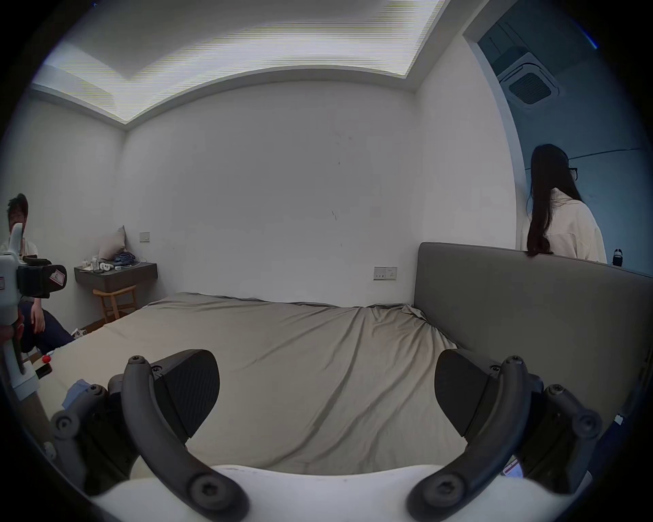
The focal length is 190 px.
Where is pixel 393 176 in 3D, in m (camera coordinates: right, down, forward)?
(0.495, -0.629, 1.287)

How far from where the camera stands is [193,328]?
85.4 cm

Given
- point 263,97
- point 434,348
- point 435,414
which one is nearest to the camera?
point 435,414

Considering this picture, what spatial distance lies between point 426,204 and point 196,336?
1.719 metres

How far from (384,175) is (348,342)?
1147 millimetres

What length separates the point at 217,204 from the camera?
4.261 ft

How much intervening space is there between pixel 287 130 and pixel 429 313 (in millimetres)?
1641

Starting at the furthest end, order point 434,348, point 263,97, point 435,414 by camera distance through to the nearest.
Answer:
point 263,97 > point 434,348 > point 435,414

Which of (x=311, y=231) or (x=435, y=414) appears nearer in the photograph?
(x=435, y=414)

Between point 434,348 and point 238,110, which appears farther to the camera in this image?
point 238,110

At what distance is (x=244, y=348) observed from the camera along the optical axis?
30.12 inches

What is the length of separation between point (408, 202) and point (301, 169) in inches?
32.14

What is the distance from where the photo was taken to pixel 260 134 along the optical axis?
4.031ft

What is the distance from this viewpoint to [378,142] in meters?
1.249

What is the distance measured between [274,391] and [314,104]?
5.911 feet

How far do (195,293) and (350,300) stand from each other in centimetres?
129.4

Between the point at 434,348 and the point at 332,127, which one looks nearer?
the point at 434,348

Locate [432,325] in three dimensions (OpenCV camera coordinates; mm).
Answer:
(657, 398, 1045)

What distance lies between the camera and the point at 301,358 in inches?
29.23

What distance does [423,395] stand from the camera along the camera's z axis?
19.74 inches

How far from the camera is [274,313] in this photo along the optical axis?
47.31 inches

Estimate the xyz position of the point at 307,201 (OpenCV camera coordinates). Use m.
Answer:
(-0.133, -0.421, 1.310)

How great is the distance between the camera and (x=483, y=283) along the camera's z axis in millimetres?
640
